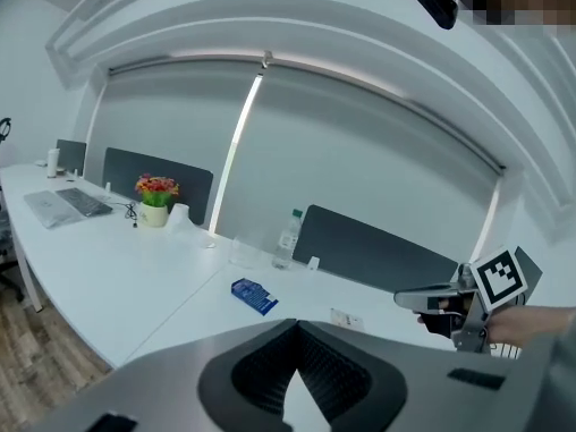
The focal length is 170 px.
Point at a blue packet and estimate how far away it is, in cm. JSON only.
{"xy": [253, 295], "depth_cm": 40.9}
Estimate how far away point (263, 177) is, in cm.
91.1
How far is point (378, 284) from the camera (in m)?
0.694
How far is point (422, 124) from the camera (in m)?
0.756
